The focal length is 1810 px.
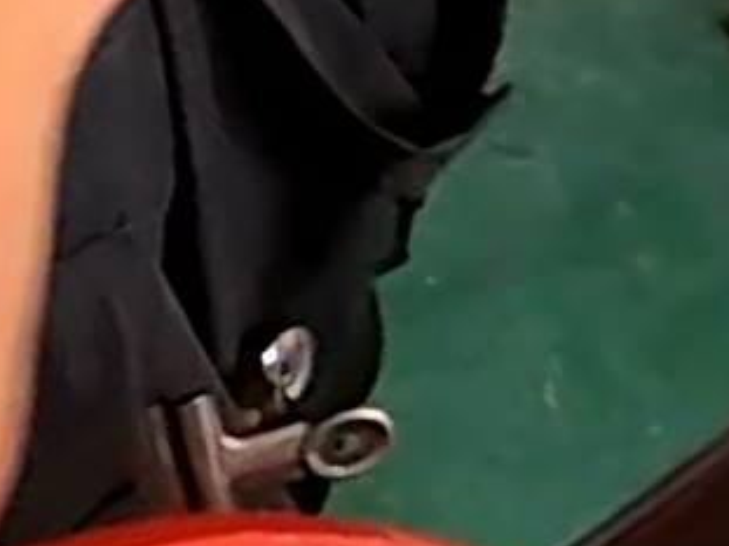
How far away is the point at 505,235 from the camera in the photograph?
65.48 inches

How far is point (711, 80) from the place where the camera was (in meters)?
1.81

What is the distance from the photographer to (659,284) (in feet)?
5.22

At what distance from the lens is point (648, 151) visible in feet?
5.48

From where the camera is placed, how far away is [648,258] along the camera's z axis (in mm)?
1598

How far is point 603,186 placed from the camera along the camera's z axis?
1.63 metres

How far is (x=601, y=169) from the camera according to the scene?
164.0 centimetres

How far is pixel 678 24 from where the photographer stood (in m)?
1.85

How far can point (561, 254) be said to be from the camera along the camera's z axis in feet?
5.38
